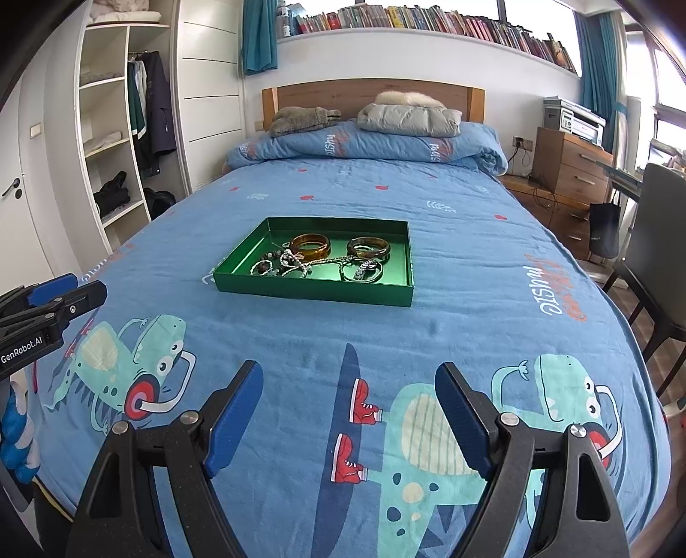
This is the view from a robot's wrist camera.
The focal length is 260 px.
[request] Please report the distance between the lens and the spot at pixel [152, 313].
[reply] The camera is 35.6 centimetres from the spot at pixel [152, 313].
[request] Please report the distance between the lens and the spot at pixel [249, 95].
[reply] The camera is 152.9 centimetres from the spot at pixel [249, 95].
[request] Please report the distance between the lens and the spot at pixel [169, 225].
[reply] The camera is 68.0 centimetres from the spot at pixel [169, 225].
